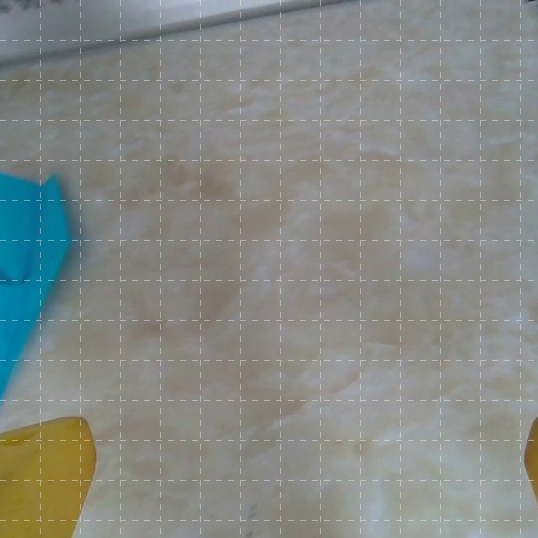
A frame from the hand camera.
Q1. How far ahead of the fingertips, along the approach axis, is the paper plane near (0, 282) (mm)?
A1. approximately 232 millimetres

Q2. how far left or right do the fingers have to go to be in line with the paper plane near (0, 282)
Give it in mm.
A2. 236 millimetres to the left

